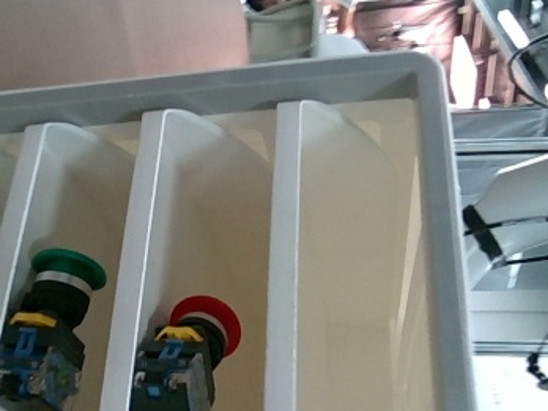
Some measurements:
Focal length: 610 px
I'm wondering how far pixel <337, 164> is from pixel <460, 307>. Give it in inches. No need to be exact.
~5 in.
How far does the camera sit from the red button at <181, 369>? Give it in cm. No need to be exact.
~25 cm.
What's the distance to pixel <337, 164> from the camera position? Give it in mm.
~328 mm.
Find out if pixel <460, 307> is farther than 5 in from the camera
Yes.
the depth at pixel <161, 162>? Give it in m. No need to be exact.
~0.30 m.
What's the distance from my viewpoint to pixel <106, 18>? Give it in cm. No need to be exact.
~64 cm.
